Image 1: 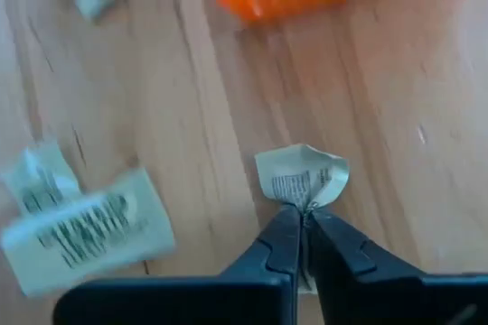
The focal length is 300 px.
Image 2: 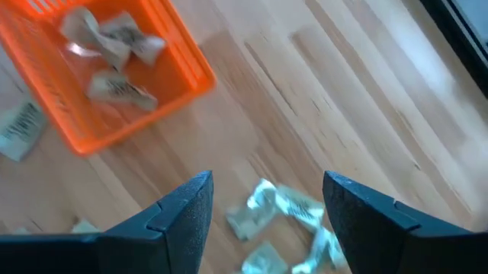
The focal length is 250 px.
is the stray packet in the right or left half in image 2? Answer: Left.
